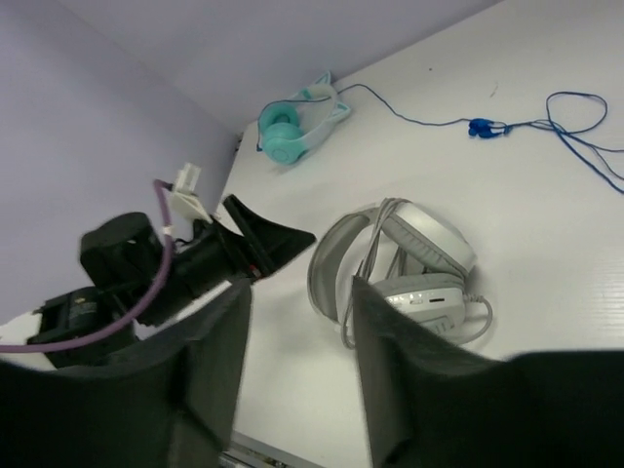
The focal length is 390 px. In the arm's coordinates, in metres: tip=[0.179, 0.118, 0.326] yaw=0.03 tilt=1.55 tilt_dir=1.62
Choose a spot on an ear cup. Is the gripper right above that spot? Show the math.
Ear cup: at (397, 229)
Spot straight below the gripper: (542, 423)
Error right in the picture ≈ -0.056 m
Error up in the picture ≈ 0.189 m
Picture right, in the arm's axes = (cos(yaw), sin(yaw)) = (cos(0.03), sin(0.03)) = (1.000, 0.030)
Picture up, in the arm's axes = (-sin(yaw), cos(yaw)) = (-0.030, 1.000)
Move = error right × picture right + error up × picture up = -0.056 × (1.000, 0.030) + 0.189 × (-0.030, 1.000) = (-0.062, 0.187) m
Target = tip + move = (0.179, 0.118) + (-0.062, 0.187) = (0.117, 0.305) m
Length of the move = √((-0.062)² + 0.187²) = 0.197 m
Lined up (within 0.02 m)? 0.197 ≥ 0.02, so no
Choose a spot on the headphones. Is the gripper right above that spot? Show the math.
Headphones: at (423, 285)
Spot straight below the gripper: (542, 423)
Error right in the picture ≈ -0.043 m
Error up in the picture ≈ 0.118 m
Picture right, in the arm's axes = (cos(yaw), sin(yaw)) = (cos(0.03), sin(0.03)) = (1.000, 0.030)
Picture up, in the arm's axes = (-sin(yaw), cos(yaw)) = (-0.030, 1.000)
Move = error right × picture right + error up × picture up = -0.043 × (1.000, 0.030) + 0.118 × (-0.030, 1.000) = (-0.047, 0.117) m
Target = tip + move = (0.179, 0.118) + (-0.047, 0.117) = (0.132, 0.235) m
Length of the move = √((-0.047)² + 0.117²) = 0.126 m
Lined up (within 0.02 m)? 0.126 ≥ 0.02, so no
